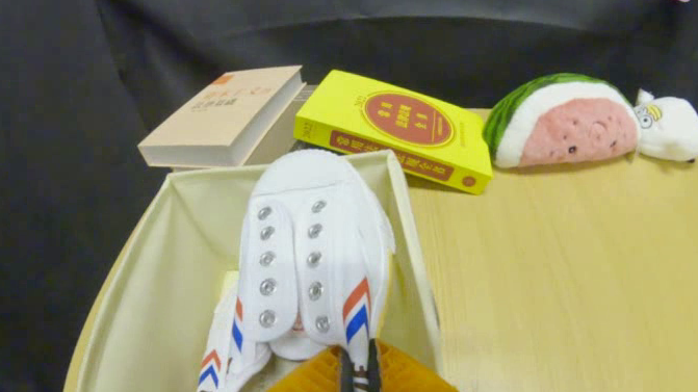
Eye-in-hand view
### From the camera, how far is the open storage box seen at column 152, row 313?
around 198 mm

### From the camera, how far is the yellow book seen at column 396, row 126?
around 424 mm

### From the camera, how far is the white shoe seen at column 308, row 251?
around 160 mm

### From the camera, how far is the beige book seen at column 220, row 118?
around 400 mm

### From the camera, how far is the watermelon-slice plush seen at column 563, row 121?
around 381 mm

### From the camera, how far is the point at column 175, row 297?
around 230 mm

